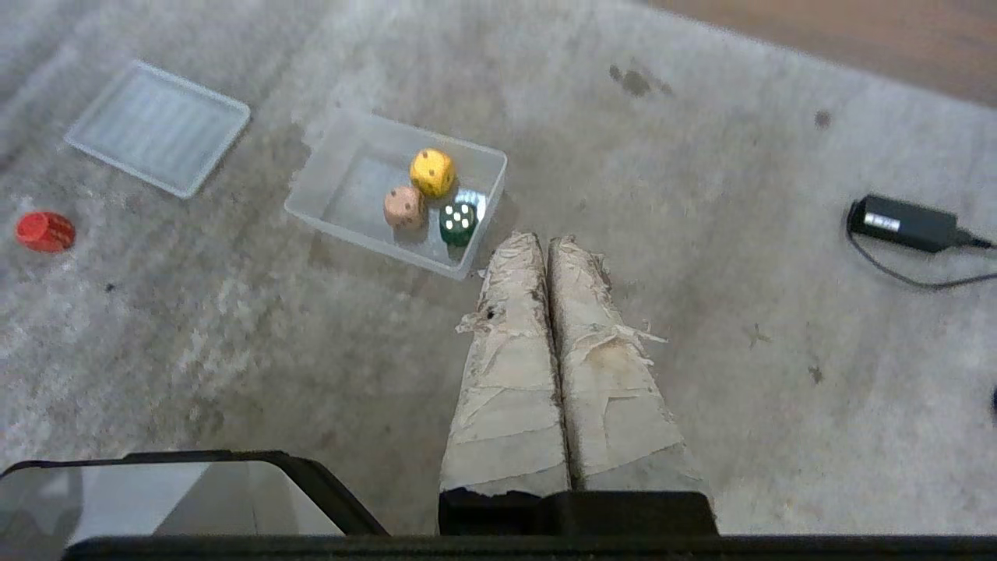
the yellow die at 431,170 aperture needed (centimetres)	6
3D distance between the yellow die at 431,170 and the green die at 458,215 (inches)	3
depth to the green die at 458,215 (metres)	0.67
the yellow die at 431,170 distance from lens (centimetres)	70
